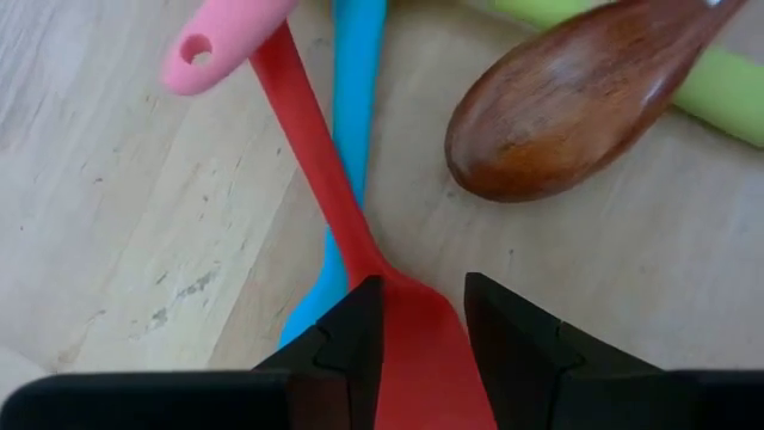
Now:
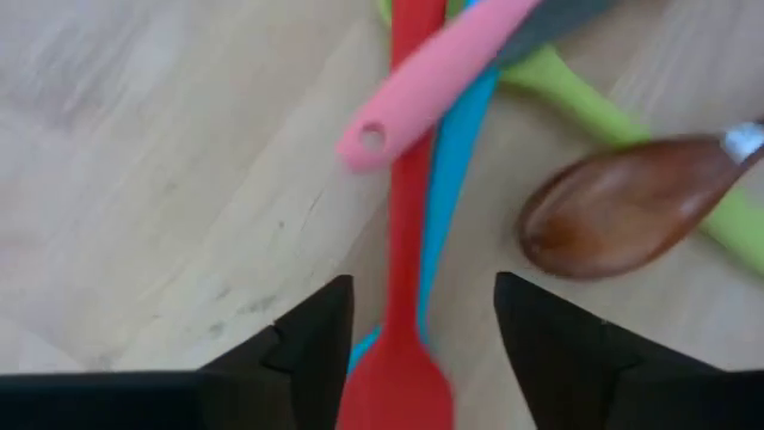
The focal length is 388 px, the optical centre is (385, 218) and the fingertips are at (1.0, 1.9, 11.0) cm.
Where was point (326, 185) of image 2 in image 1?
[245, 149]
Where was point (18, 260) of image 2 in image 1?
out of view
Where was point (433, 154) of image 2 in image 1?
[331, 83]
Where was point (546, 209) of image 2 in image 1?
[477, 122]
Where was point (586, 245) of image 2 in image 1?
[531, 156]
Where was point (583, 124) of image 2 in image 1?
[506, 15]
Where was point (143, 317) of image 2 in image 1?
[90, 314]
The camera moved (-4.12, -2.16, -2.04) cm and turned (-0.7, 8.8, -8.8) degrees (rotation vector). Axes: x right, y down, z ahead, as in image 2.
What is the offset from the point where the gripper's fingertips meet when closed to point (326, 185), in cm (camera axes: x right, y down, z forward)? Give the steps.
Match in image 1: (245, 149)
Lens distortion: small
With the camera's turn undone = (245, 149) rotated by (0.7, -8.8, 8.8) degrees = (187, 112)
Parallax in x = 187 - 326 = -139 px
Pixels from centre = 187 - 385 = -198 px
Depth = (focal length × move right - pixels from centre × move ahead) / parallax = (388 × (-4.12) - (-198) × (-2.04)) / (-139) = (-1598.56 - 403.92) / (-139) = -2002.48 / (-139) = 14.4 cm
Right of the camera = (x - centre x) × depth / focal length = (326 - 385) × 14.4 / 388 = -2.2 cm
Down from the camera = (y - centre y) × depth / focal length = (185 - 218) × 14.4 / 388 = -1.2 cm
From the fingertips = (right, down, depth) - fingertips = (-2.2, -1.2, 14.4) - (1.0, 1.9, 11.0) = (-3.2, -3.1, 3.4) cm
Between the fingers? no
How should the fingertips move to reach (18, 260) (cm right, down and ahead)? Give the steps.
Match in image 1: out of view, so can't triangulate
Depth ≈ 14.1 cm
Right of the camera ≈ -13.5 cm
Down from the camera ≈ 1.5 cm
From the fingertips = (right, down, depth) - fingertips = (-13.5, 1.5, 14.1) - (1.0, 1.9, 11.0) = (-14.5, -0.4, 3.1) cm
Between the fingers? no
